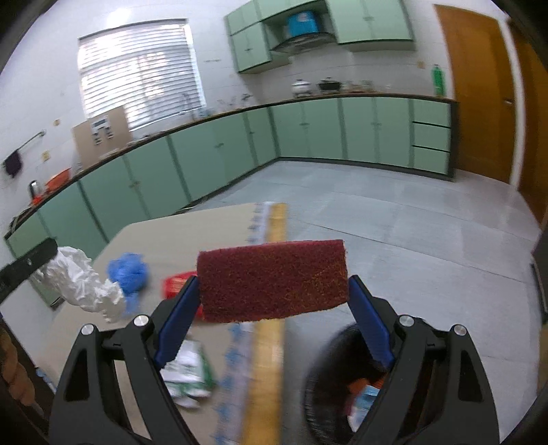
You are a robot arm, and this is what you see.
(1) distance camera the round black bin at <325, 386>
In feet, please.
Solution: Approx. 1.1ft.
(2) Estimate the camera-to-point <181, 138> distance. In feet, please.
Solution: Approx. 5.3ft.
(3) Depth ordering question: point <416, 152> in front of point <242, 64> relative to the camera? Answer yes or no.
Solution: Yes.
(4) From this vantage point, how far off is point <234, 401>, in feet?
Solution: Approx. 0.5ft.
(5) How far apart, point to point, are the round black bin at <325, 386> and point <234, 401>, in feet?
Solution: Approx. 1.0ft.
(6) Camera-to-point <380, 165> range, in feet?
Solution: Approx. 6.0ft.
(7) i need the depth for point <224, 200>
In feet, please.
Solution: Approx. 6.2ft.
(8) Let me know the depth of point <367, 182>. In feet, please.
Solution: Approx. 5.5ft.
